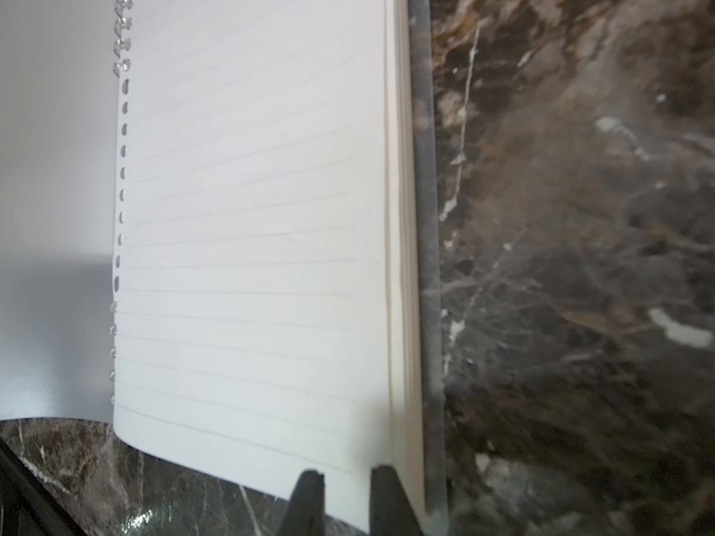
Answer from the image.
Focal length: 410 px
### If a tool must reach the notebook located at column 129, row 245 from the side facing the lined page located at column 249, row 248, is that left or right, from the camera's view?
right

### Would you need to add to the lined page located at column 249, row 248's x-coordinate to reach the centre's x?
yes

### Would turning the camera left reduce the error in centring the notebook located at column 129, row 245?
yes

